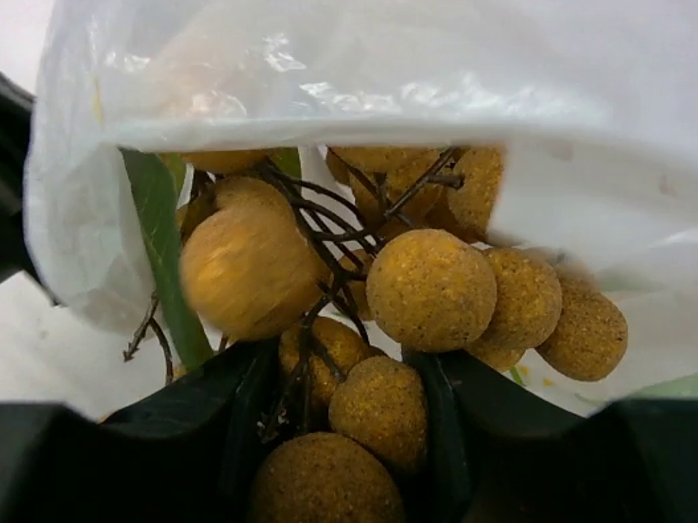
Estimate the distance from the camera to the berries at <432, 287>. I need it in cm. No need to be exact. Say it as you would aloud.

Nine centimetres.

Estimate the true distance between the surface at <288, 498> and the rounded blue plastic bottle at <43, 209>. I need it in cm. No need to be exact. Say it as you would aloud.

No rounded blue plastic bottle visible.

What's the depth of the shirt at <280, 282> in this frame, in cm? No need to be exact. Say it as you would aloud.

Not in view.

